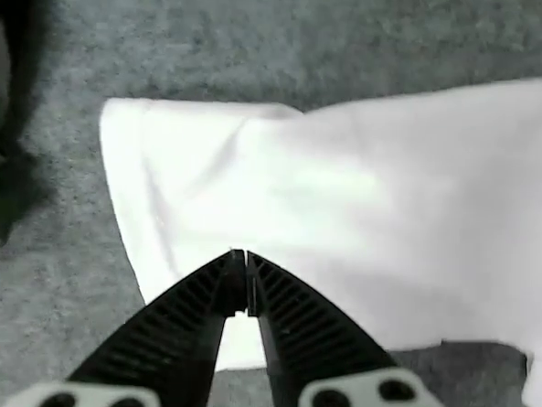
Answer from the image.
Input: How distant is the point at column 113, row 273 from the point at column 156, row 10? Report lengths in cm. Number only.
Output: 12.2
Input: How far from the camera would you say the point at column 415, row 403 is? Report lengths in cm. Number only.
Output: 7.3
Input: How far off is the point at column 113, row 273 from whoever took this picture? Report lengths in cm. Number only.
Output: 20.4
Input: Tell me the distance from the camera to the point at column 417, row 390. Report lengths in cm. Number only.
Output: 7.5
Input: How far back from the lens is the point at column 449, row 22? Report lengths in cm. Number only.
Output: 16.6
